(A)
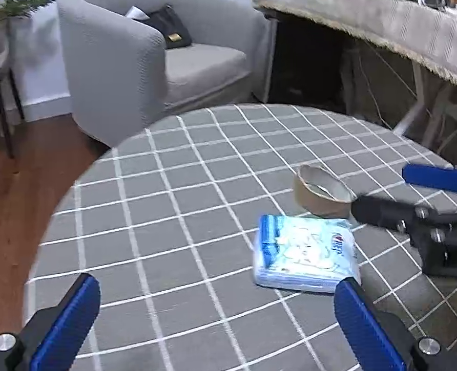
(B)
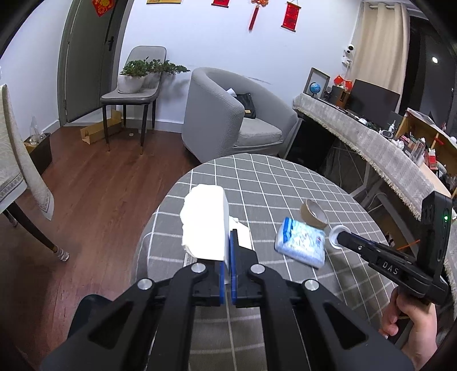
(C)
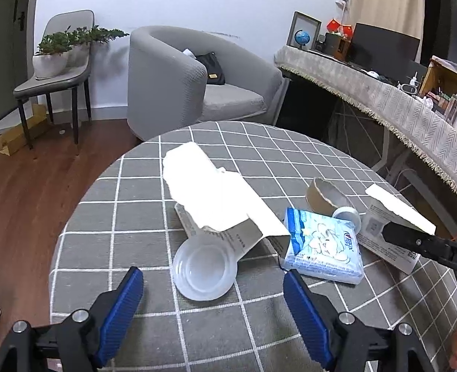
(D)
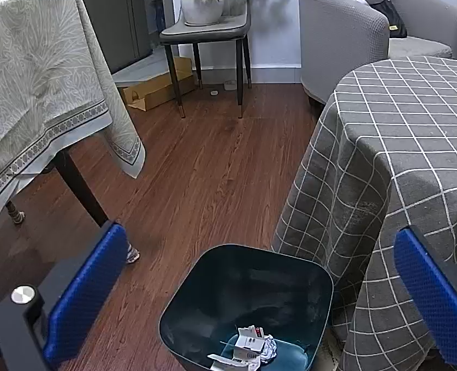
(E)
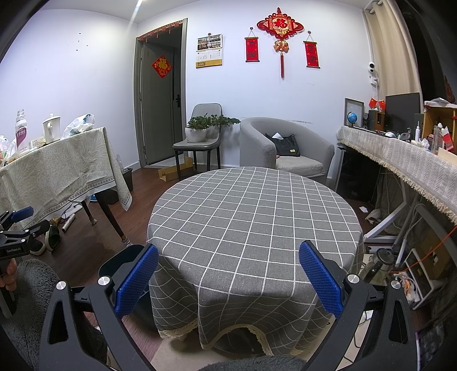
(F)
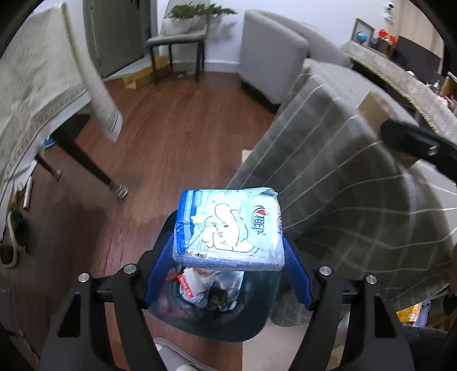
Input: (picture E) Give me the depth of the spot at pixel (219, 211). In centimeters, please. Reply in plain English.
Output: From the lens, the spot at pixel (219, 211) is about 37.2 centimetres away.
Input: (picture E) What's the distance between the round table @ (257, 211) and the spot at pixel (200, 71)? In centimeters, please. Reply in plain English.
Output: distance from the round table @ (257, 211) to the spot at pixel (200, 71) is roughly 194.2 centimetres
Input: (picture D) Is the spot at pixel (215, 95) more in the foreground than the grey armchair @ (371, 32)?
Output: No.
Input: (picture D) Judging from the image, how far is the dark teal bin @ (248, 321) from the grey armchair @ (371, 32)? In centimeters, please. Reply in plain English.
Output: In the real scene, the dark teal bin @ (248, 321) and the grey armchair @ (371, 32) are separated by 95.0 centimetres, point to point.
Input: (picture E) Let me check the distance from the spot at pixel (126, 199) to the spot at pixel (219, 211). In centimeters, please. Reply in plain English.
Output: A string stretched from the spot at pixel (126, 199) to the spot at pixel (219, 211) would measure 64.1 centimetres.
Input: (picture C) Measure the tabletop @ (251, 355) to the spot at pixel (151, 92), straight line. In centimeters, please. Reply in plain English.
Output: Measured in 3D, the distance from the tabletop @ (251, 355) to the spot at pixel (151, 92) is 96.9 centimetres.
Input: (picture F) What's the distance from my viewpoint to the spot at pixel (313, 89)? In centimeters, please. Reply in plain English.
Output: The camera is separated from the spot at pixel (313, 89) by 16.9 centimetres.
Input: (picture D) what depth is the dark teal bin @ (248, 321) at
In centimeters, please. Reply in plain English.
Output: The distance between the camera and the dark teal bin @ (248, 321) comes out to 69.3 centimetres.
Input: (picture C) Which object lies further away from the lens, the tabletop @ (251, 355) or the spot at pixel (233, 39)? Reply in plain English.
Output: Seen from the camera, of the tabletop @ (251, 355) and the spot at pixel (233, 39) the further one is the spot at pixel (233, 39).
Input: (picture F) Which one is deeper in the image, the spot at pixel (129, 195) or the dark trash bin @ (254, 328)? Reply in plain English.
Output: Between the dark trash bin @ (254, 328) and the spot at pixel (129, 195), the object deeper in the scene is the spot at pixel (129, 195).
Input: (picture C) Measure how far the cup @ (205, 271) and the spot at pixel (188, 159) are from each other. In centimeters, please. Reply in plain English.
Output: The distance of the cup @ (205, 271) from the spot at pixel (188, 159) is about 6.9 centimetres.
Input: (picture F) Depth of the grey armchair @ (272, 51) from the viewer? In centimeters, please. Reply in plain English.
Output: The grey armchair @ (272, 51) appears at a camera distance of 72.4 centimetres.
